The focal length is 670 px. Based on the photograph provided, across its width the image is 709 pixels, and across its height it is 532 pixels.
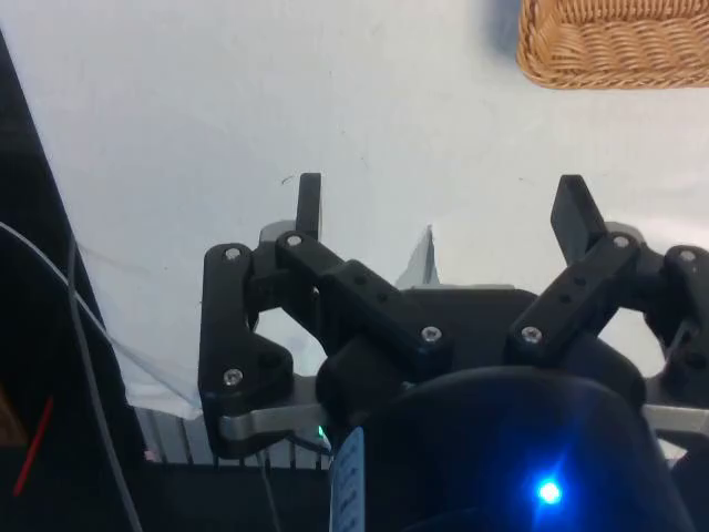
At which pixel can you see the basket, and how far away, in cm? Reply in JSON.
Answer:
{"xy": [615, 43], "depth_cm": 52.1}

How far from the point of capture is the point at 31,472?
1.532m

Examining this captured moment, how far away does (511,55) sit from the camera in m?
0.559

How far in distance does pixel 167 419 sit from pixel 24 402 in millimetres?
530

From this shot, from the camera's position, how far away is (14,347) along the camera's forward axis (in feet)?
3.691

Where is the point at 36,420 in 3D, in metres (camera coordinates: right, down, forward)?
(-0.655, 0.291, 1.389)

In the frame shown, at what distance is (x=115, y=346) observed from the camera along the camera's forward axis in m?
0.860

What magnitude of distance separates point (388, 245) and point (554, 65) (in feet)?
0.882

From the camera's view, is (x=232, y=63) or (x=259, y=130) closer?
(x=232, y=63)

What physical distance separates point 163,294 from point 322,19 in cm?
38.7

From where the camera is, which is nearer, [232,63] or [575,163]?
[232,63]

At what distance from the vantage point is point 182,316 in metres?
0.814

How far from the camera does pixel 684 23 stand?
525 mm

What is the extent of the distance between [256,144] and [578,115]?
0.292m

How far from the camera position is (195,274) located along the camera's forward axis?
76.1 centimetres

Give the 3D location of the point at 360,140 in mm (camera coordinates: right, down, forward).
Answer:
(4, -127, 623)

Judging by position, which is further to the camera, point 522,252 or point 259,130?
point 522,252

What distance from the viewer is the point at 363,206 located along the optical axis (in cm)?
68.1
